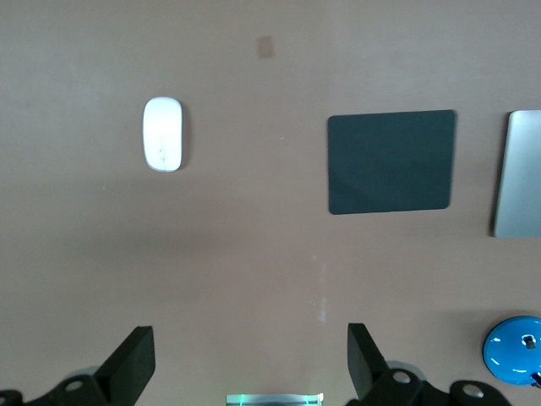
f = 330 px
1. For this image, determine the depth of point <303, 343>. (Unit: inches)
24.5 inches
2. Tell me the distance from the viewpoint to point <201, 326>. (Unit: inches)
24.1 inches
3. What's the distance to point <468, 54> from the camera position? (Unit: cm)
48.8 centimeters
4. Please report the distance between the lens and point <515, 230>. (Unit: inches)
22.0 inches
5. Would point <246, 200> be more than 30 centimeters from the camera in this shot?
yes
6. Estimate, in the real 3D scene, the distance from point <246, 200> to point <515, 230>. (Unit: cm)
46.4 centimeters
